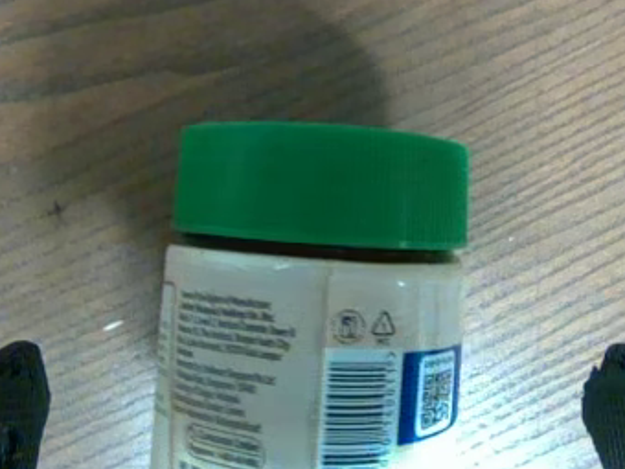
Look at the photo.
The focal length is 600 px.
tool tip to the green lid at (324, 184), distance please 3.3 cm
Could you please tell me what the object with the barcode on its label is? It is a small jar with a screw-on cap and a pale printed label.
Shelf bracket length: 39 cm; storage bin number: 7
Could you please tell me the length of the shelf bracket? 39 cm
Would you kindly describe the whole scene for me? A jar with a green cap and a pale label rests on a wood-grain surface. The label carries small printed text, a barcode and a QR code on a blue patch. Two dark gripper fingertips are visible at the left and right edges of the view.
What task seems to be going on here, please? Reaching to grasp a jar
